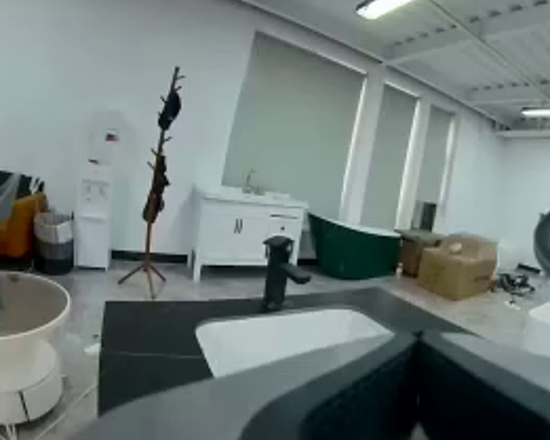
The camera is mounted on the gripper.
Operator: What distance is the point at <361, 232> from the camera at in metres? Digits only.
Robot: 3.25
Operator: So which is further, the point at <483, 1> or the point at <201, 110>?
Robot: point at <201, 110>
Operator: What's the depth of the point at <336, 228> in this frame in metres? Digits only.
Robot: 3.24
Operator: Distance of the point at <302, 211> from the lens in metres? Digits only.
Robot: 3.19
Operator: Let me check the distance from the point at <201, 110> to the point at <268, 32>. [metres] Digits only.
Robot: 1.08
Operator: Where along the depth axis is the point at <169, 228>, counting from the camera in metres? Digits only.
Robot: 3.26
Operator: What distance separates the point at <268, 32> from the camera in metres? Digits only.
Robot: 3.17
